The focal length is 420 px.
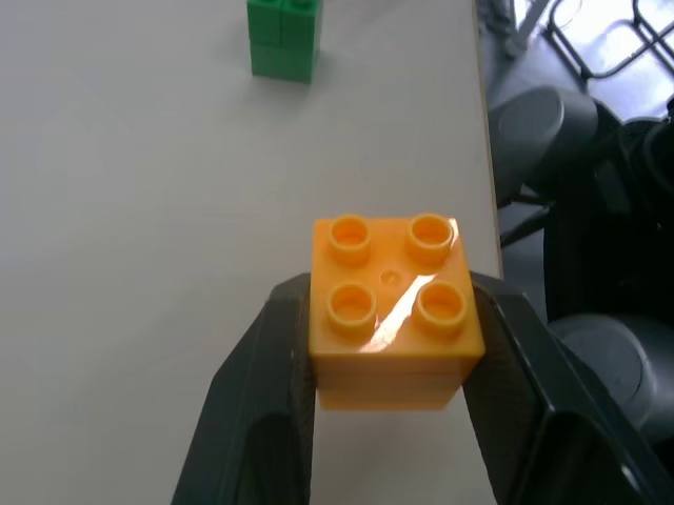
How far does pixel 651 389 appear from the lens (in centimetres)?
26.6

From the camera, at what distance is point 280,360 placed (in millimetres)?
65

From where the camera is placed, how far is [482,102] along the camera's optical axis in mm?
226

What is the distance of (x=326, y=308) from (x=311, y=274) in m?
0.02

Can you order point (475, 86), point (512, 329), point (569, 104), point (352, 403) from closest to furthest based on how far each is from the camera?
point (512, 329) → point (352, 403) → point (475, 86) → point (569, 104)

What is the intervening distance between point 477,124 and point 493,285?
15.9 centimetres

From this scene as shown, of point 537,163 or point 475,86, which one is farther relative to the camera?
point 537,163

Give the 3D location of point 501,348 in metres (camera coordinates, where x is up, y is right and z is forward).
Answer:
(-0.016, 0.028, 0.070)

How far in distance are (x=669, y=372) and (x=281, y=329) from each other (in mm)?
310

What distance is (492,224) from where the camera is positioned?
7.49 inches

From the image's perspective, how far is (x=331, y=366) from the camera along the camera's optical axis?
0.08 metres

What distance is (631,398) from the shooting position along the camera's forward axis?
0.890 ft

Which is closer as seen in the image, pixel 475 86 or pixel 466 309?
pixel 466 309

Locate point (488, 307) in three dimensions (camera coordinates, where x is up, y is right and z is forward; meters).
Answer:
(-0.010, 0.028, 0.077)

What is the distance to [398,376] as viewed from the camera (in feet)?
0.27

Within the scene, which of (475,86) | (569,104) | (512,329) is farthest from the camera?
(569,104)

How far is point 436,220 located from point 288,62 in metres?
0.15

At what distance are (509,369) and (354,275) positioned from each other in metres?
0.03

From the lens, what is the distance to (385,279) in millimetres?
84

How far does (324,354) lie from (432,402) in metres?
0.04

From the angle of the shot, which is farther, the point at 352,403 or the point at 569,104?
the point at 569,104

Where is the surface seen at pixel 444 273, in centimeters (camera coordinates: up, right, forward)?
(-0.4, 2.2, 8.5)

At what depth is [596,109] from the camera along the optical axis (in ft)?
1.26
